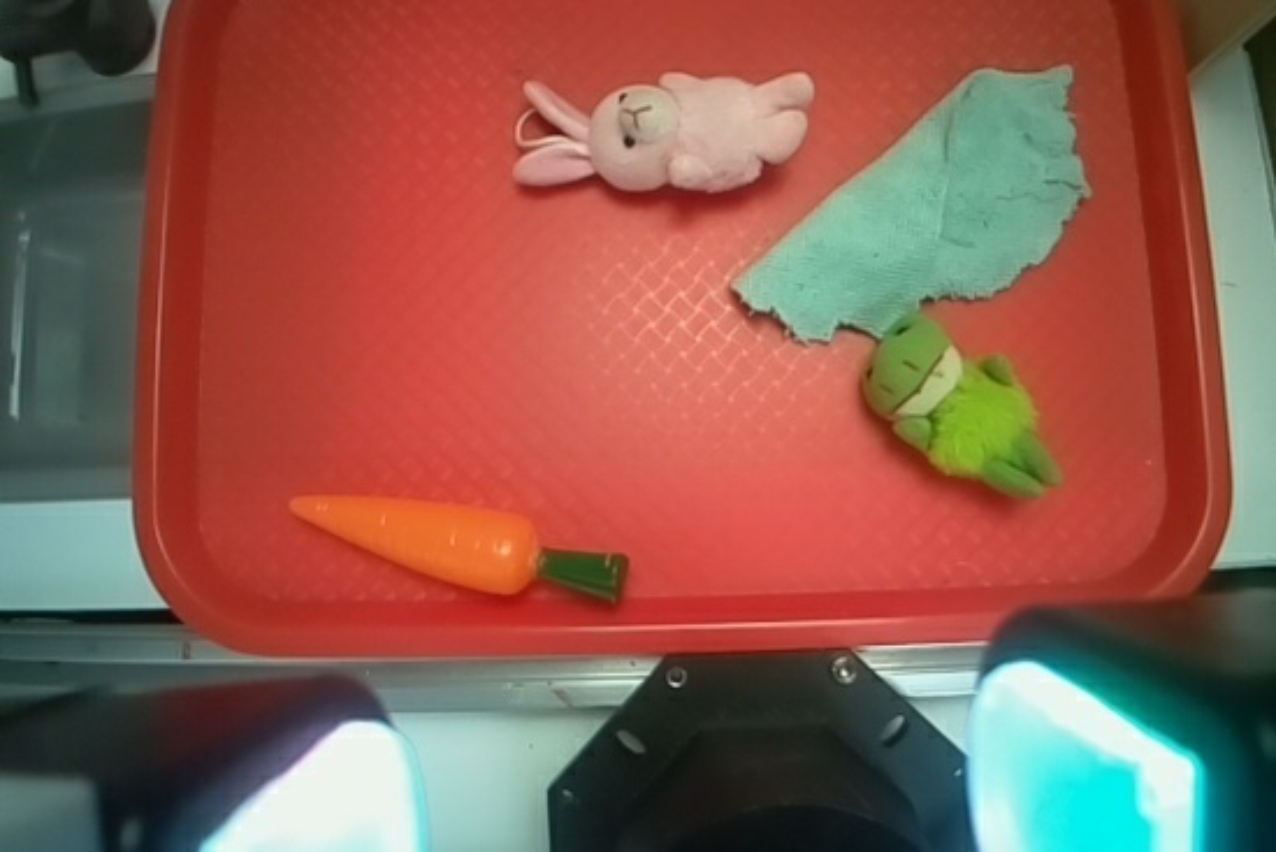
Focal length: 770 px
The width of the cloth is 2.7 inches.
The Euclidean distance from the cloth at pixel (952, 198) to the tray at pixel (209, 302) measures 11.5 inches.
